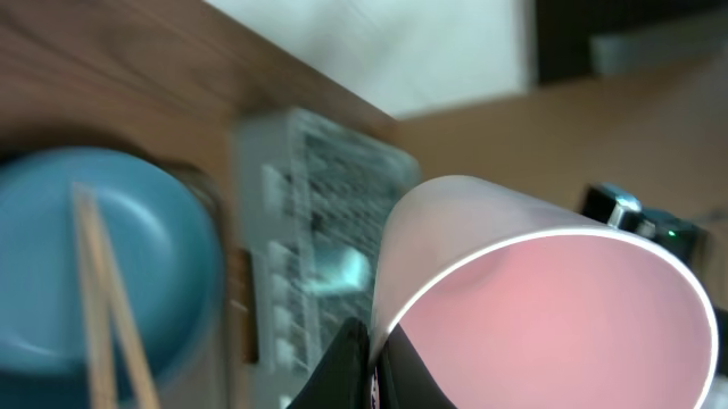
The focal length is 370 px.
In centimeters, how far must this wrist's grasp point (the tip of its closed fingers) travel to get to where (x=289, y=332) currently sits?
38.5

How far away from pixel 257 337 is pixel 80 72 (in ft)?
1.10

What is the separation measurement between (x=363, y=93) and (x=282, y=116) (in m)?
0.44

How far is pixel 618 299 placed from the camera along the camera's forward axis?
0.351 feet

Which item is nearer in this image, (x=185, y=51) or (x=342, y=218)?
(x=185, y=51)

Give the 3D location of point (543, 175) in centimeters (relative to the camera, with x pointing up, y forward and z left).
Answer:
(7.2, 89.9, -43.0)

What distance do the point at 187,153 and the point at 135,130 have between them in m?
0.06

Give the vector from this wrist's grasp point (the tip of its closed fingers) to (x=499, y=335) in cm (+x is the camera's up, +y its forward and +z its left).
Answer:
(-1.4, 3.8, -4.9)

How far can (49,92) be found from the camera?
0.30 meters

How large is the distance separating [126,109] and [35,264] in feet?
0.53

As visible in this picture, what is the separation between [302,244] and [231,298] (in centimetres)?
11.1

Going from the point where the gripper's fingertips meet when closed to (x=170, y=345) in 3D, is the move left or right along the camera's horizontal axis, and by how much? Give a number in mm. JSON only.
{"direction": "left", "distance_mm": 179}

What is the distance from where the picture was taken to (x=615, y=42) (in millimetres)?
792

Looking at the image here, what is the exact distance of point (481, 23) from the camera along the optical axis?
61.6 cm

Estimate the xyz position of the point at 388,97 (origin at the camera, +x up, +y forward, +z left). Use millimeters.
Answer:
(263, 900, -53)

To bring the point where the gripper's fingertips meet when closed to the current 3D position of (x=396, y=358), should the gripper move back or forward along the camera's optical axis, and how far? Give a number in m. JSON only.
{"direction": "back", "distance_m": 0.026}

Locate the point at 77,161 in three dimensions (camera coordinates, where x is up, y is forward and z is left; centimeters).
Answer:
(3.4, 28.5, 22.5)

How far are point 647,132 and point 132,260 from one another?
3.235ft

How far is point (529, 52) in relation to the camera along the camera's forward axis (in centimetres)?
74.8

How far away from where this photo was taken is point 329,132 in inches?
21.65

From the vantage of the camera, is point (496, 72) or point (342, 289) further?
point (496, 72)

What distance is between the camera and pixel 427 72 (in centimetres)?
77.7

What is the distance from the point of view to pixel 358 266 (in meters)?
0.54

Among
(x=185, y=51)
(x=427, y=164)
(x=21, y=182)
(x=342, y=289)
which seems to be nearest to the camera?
(x=21, y=182)

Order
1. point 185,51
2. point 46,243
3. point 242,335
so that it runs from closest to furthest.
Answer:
point 46,243, point 185,51, point 242,335

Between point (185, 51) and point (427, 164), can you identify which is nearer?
point (185, 51)

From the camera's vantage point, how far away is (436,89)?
0.87 m
